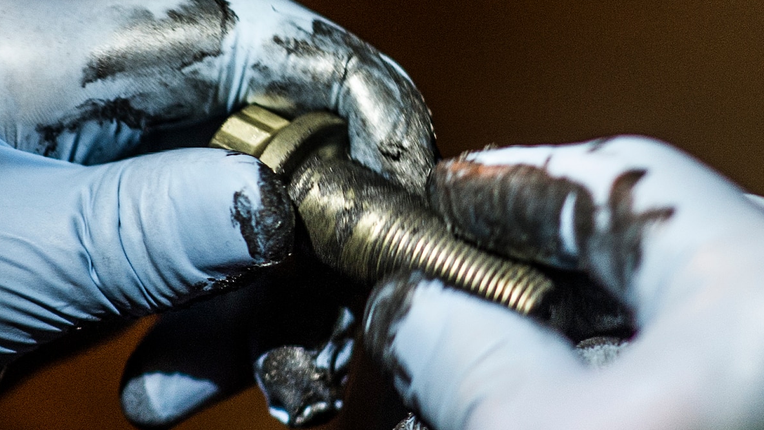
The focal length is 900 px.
Query: I want to know how far the brass bolt at pixel [371, 212] is from the camera.
Result: 14.1 centimeters
